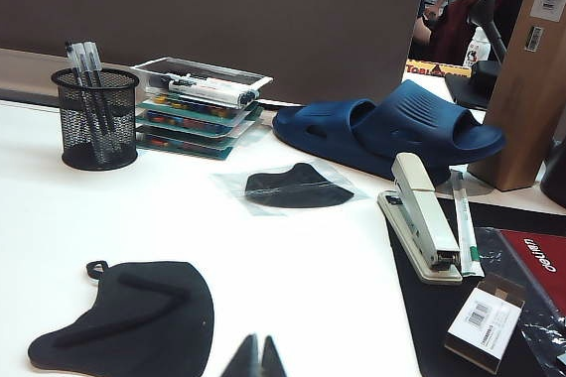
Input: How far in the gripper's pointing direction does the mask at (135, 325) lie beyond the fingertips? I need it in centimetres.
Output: 14.7
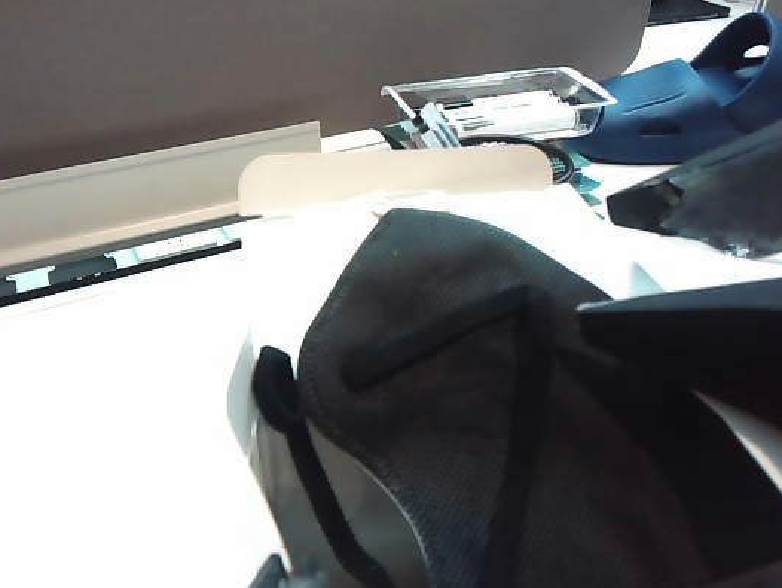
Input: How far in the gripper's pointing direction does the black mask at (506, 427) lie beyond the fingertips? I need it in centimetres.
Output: 5.4
